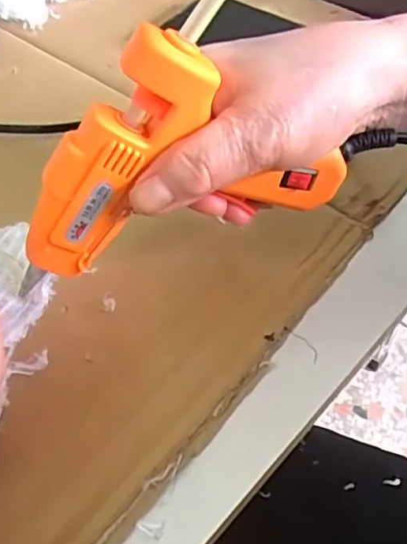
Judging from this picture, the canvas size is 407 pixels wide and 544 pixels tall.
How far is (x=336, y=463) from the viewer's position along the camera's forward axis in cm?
46.4

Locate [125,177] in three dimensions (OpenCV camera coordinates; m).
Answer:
(-0.031, -0.037, 0.233)

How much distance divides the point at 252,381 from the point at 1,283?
127mm

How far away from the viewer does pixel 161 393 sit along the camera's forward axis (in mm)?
255

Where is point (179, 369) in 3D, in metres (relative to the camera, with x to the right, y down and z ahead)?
(-0.010, 0.042, 0.262)

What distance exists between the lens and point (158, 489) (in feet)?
0.76

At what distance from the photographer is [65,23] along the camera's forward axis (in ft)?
1.45

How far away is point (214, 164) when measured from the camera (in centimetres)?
22.4

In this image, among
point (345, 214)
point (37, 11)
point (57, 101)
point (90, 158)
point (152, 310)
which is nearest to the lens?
point (90, 158)

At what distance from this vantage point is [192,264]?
0.946 feet

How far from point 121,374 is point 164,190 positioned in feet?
0.28

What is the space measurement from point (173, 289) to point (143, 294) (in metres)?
0.01

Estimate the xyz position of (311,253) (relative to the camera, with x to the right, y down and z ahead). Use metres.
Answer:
(0.055, -0.009, 0.303)

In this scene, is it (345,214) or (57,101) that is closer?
(345,214)

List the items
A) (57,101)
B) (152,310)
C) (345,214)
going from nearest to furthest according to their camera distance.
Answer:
(152,310) → (345,214) → (57,101)

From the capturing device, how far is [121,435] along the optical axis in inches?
9.52

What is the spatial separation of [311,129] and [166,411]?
5.03 inches

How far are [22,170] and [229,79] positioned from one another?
6.52 inches

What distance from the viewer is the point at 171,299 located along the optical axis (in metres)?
0.28

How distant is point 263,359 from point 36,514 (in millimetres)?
111

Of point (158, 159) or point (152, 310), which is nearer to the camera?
point (158, 159)

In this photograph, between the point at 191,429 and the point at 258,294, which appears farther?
the point at 258,294

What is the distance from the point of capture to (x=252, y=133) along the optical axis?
8.70 inches
